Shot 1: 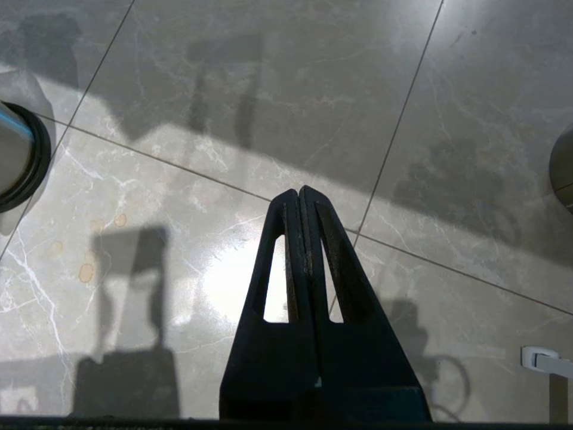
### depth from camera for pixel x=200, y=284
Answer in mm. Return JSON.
{"estimate_mm": 650}

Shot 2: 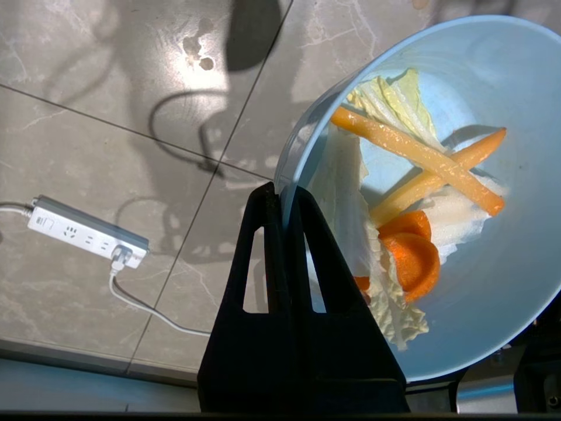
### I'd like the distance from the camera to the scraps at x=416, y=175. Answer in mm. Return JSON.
{"estimate_mm": 156}

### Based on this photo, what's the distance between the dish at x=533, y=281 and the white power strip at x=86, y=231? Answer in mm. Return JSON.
{"estimate_mm": 681}

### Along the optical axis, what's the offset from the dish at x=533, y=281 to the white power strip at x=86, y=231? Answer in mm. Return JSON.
{"estimate_mm": 514}

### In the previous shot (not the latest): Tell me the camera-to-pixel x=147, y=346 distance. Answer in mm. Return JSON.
{"estimate_mm": 632}

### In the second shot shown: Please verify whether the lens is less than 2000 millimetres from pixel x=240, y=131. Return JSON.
{"estimate": true}

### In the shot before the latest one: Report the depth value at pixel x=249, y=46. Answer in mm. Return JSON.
{"estimate_mm": 734}

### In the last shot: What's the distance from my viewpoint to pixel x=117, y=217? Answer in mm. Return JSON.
{"estimate_mm": 691}

